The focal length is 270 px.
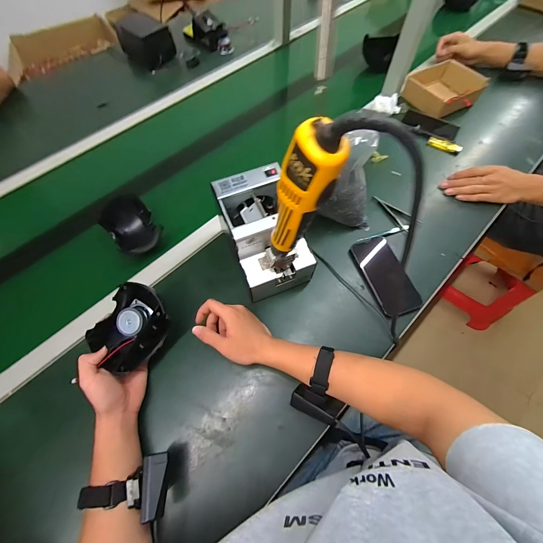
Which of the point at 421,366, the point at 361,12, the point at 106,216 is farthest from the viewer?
the point at 361,12

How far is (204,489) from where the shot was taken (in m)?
0.395

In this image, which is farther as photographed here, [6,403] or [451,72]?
[451,72]

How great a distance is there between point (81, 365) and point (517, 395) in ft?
5.072

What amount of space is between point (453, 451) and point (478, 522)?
0.096 m

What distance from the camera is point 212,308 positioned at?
440mm

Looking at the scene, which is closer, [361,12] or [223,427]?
[223,427]

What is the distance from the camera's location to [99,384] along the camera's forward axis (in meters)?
0.374

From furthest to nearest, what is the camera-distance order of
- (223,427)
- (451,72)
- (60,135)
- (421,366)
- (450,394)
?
(421,366)
(60,135)
(451,72)
(223,427)
(450,394)

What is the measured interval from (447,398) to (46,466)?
1.997 feet

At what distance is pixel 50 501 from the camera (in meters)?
0.436

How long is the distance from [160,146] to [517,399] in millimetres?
1677

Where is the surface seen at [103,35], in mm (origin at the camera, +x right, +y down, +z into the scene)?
(-1025, -1434, 1669)

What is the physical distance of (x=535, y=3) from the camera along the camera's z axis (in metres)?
1.025

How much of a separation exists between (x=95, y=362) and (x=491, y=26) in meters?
1.775

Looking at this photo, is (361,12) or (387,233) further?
(361,12)

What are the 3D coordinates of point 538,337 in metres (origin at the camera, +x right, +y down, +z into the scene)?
(1.230, 0.304, 1.262)

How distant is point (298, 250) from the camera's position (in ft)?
1.557

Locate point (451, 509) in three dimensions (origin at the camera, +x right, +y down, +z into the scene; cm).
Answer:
(13.7, 18.1, 20.9)

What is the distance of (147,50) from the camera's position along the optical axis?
80.7cm

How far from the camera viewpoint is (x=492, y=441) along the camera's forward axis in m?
0.264

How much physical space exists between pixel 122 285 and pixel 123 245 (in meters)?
0.153

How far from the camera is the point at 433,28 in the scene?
1.115 metres
